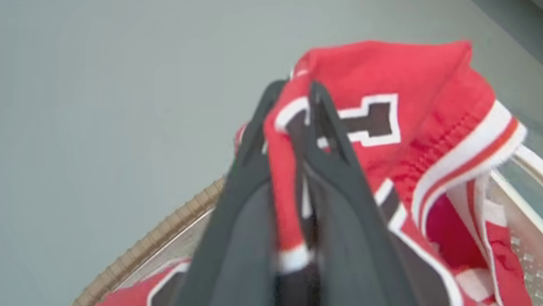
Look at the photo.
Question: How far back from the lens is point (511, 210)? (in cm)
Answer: 30.9 cm

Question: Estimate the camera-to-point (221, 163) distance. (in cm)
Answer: 45.8 cm

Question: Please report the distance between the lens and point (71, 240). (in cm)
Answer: 43.6 cm

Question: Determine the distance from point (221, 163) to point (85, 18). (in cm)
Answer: 24.2 cm

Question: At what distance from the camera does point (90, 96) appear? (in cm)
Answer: 48.3 cm

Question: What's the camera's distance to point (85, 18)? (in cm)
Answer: 51.6 cm

